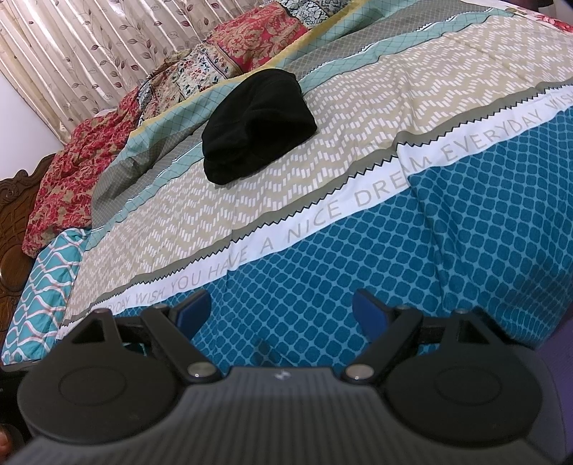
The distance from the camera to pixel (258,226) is 12.0 inches.
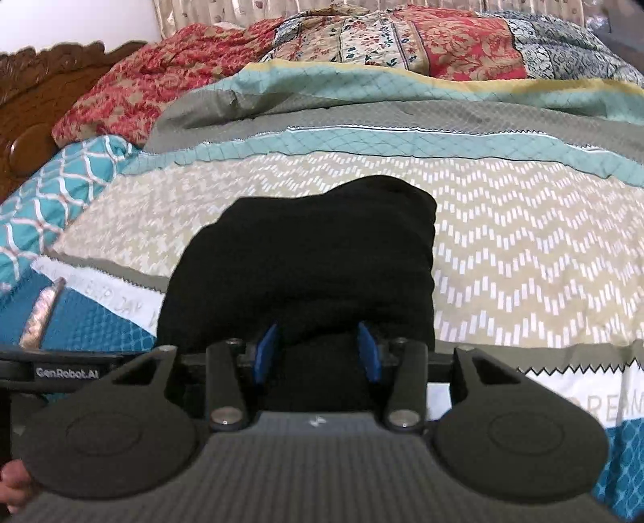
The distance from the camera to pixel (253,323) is 5.9 inches.
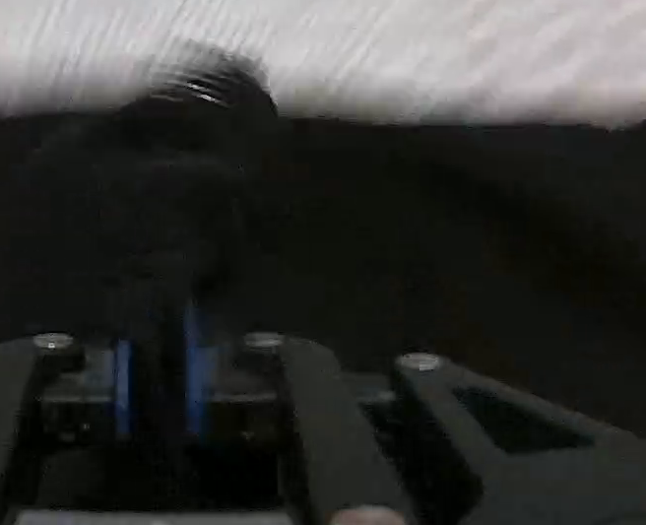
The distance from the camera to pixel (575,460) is 2.9 inches.
